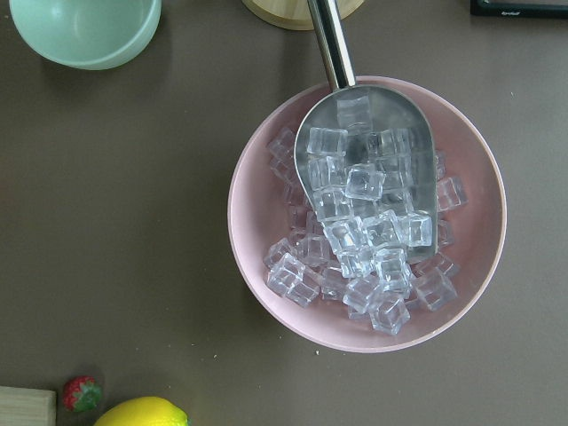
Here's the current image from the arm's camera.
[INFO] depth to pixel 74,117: 16 in.
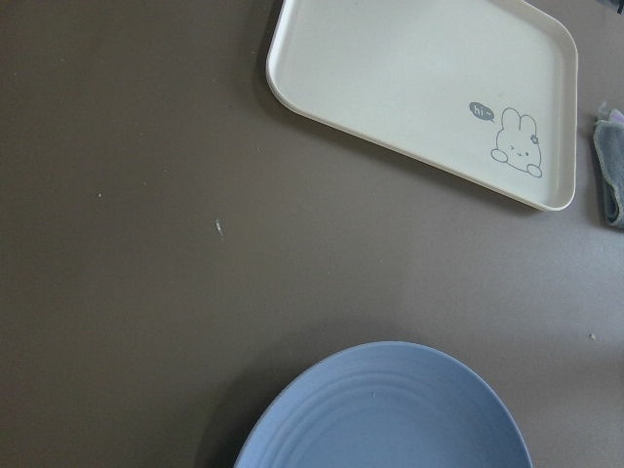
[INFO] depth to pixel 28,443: 10 in.
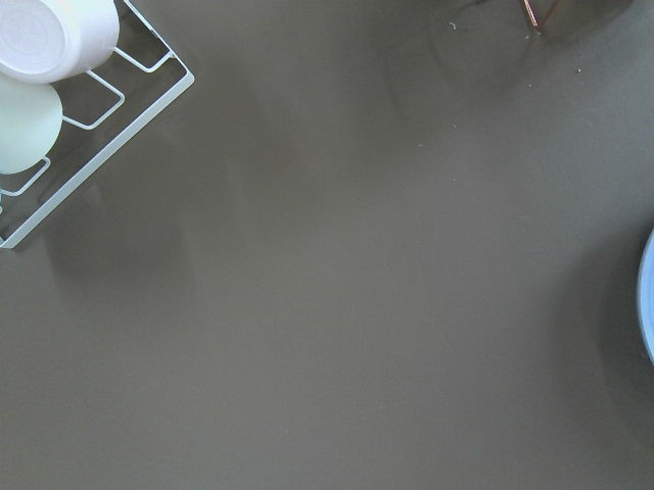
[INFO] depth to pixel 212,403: 16 in.
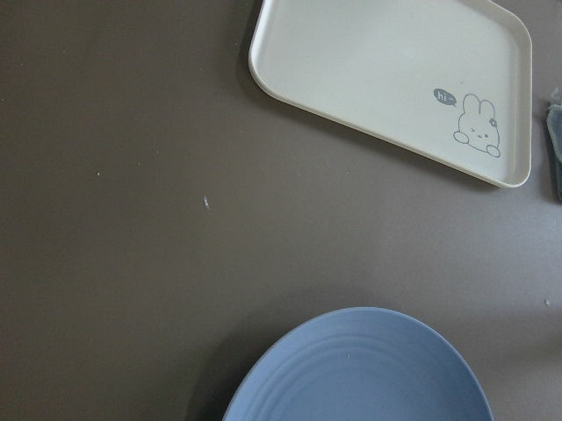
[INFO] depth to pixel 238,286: 12 in.
